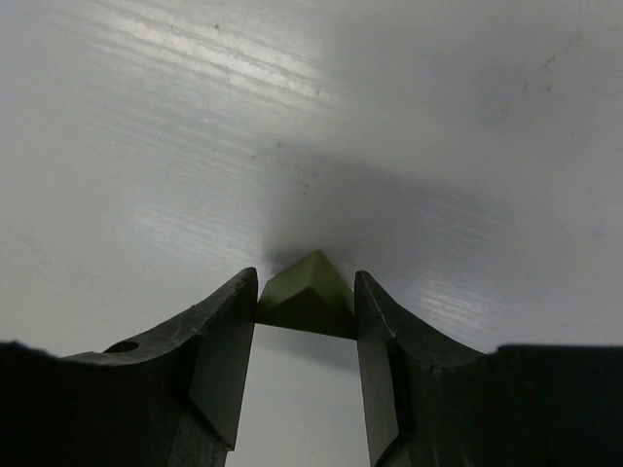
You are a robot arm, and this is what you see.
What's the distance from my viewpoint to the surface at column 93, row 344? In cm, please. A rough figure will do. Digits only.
19
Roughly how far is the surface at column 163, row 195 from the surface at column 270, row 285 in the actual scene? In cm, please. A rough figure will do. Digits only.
6
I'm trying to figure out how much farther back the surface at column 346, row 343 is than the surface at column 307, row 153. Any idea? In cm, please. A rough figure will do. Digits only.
3
